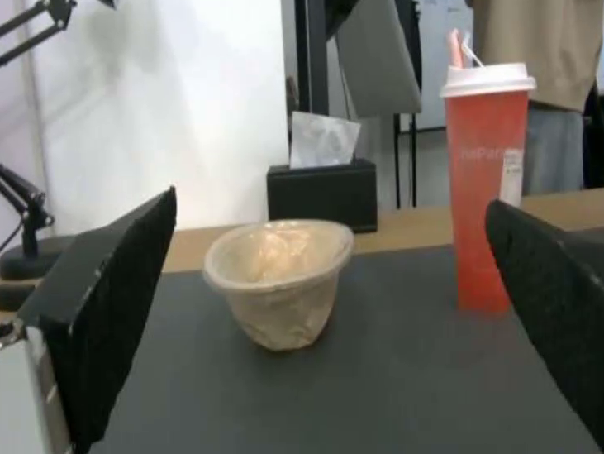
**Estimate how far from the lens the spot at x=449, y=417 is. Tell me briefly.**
29.7 cm, roughly.

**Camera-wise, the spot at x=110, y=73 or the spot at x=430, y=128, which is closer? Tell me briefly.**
the spot at x=110, y=73

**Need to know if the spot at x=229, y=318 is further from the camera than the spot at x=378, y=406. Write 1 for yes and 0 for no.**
1

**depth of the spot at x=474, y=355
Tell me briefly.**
I'd say 36.2 cm.

